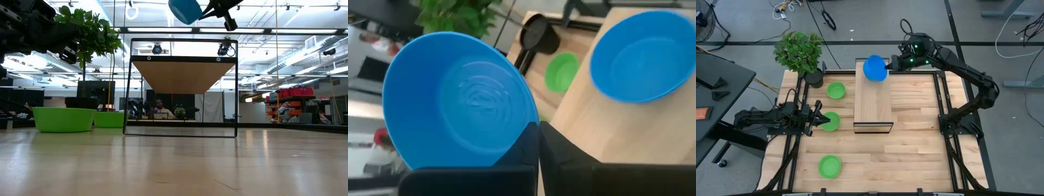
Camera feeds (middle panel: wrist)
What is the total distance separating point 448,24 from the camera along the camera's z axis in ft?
1.239

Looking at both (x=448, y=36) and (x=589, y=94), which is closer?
(x=448, y=36)

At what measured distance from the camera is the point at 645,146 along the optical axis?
0.241 m

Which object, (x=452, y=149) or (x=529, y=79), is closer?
(x=452, y=149)

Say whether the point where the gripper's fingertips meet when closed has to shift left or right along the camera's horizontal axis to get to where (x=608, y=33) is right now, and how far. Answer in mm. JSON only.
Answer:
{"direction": "right", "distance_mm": 114}

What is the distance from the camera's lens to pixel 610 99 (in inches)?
11.41

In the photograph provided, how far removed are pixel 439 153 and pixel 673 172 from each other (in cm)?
15.5

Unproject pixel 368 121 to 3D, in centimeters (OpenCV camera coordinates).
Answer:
(-312.1, 44.6, 359.1)

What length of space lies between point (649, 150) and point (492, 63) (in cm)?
24.0

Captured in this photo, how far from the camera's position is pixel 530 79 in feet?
2.160

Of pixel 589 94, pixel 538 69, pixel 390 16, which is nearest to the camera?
pixel 589 94

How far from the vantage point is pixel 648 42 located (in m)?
0.239

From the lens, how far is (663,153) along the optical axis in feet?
0.730

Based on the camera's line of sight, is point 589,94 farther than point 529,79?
No

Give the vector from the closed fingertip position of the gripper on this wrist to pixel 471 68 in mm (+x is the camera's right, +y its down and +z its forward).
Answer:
(-50, -43, 32)

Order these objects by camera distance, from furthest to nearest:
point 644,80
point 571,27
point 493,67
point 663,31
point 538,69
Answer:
point 538,69 → point 571,27 → point 644,80 → point 663,31 → point 493,67

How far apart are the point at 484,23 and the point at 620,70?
296mm

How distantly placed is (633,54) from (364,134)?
4.878 metres

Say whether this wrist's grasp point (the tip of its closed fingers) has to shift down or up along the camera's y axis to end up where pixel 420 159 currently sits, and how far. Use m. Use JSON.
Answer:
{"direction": "down", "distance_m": 0.030}

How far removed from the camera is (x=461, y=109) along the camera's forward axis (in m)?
0.154

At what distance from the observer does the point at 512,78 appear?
0.131m

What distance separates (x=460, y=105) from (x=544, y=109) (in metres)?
0.441

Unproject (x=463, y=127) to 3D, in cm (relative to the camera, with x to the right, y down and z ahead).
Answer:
(-5.1, 2.5, 15.8)

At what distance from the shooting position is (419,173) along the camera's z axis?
3.4 cm

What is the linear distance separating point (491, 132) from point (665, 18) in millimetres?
235

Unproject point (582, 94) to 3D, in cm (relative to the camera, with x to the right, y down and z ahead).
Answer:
(11.5, -0.9, 32.7)

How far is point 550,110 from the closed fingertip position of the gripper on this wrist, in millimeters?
456
